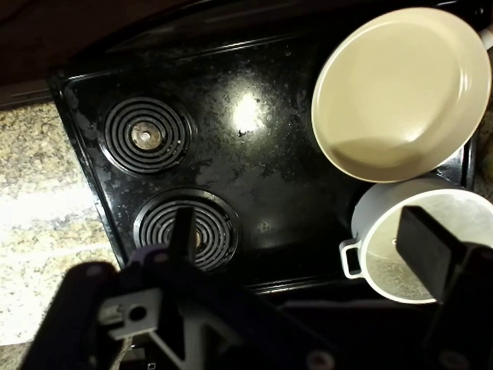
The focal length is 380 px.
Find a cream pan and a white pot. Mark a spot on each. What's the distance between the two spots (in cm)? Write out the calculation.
Cream pan: pixel (401, 97), depth ≈ 66.1 cm
White pot: pixel (365, 215), depth ≈ 70.2 cm
Gap in the image plane ≈ 21.6 cm
Depth gap = 70.2 − 66.1 = 4.1 cm
Straight-line distance = √(gap in the image plane² + depth gap²) = √(21.6² + 4.1²) = 22.0 cm
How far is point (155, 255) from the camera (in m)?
0.115
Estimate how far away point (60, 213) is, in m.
0.822
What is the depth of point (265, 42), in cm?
63.1
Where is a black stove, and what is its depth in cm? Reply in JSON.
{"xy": [278, 180], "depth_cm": 74.2}
